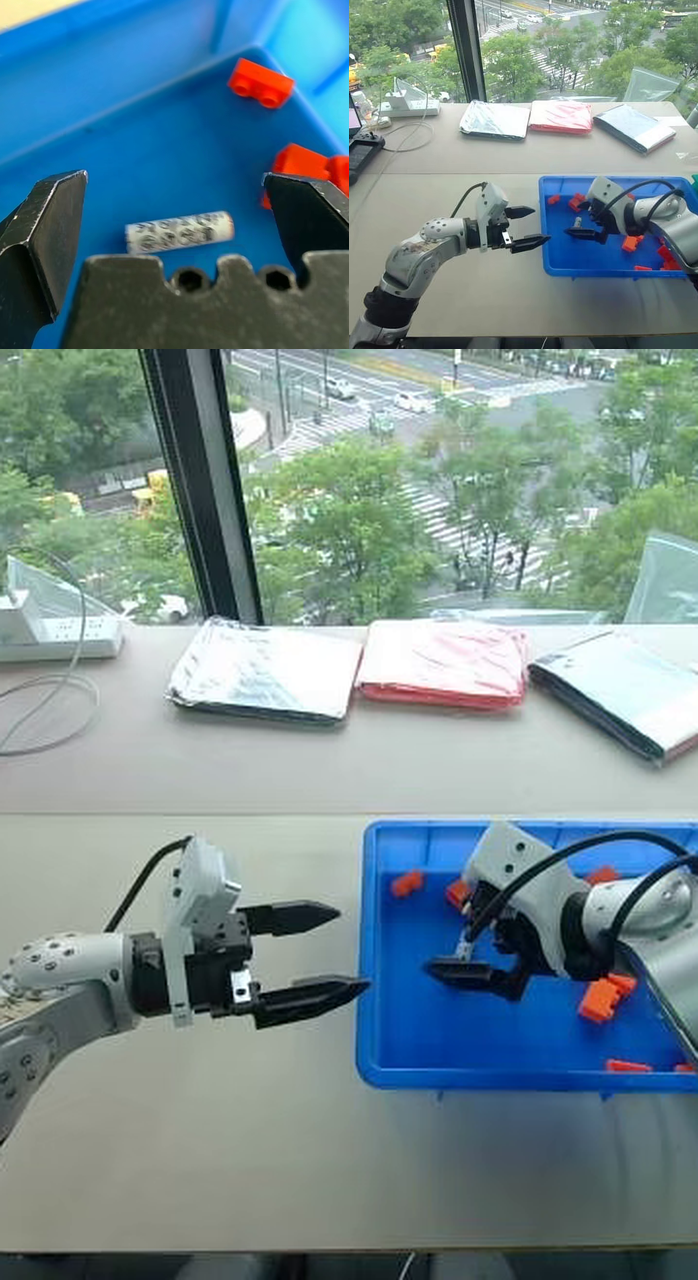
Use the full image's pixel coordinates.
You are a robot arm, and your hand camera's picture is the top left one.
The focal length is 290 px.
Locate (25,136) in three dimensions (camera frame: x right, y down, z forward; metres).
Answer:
(-0.073, -0.018, 0.135)

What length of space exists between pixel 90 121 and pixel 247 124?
8.5 cm

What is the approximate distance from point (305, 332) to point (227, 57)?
158mm

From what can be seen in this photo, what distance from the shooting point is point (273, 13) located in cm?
15.3

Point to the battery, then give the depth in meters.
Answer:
(179,231), 0.128 meters

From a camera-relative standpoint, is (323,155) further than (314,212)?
Yes

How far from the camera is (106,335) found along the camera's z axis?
41 mm

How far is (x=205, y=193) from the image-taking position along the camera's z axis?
146 millimetres

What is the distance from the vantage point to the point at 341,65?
5.49 inches

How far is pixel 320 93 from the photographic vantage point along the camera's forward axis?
15.6 centimetres

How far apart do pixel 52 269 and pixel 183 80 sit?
0.129 metres

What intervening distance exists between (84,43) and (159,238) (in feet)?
0.277

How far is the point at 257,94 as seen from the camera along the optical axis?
0.161 m

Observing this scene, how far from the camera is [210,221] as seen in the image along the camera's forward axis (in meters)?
0.130

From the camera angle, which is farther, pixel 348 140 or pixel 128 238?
pixel 348 140

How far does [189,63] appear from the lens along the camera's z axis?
0.516ft

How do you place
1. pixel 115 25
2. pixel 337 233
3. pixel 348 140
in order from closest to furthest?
1. pixel 337 233
2. pixel 115 25
3. pixel 348 140

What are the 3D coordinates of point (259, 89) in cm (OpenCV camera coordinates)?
(4.6, -4.6, 15.9)
